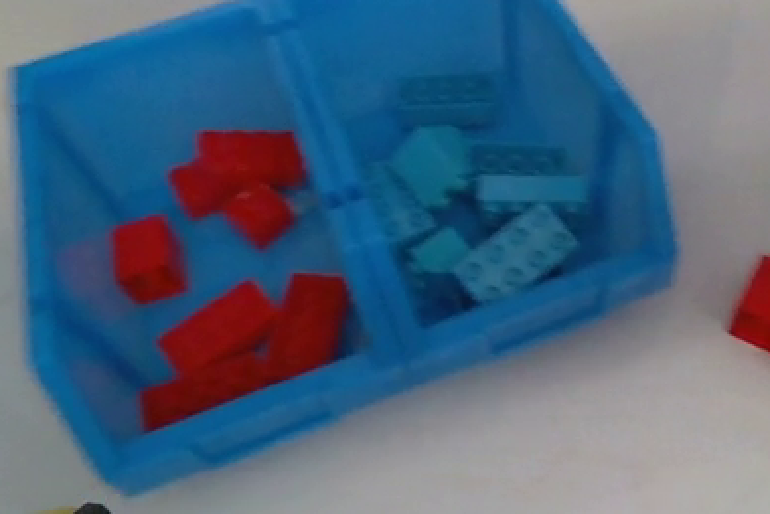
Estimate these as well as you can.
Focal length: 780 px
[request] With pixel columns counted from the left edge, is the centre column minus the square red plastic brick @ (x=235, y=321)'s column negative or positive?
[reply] positive
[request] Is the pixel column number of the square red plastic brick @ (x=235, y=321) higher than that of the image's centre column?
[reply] no
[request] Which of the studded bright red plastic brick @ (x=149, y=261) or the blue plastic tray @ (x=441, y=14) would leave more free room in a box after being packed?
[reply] the studded bright red plastic brick
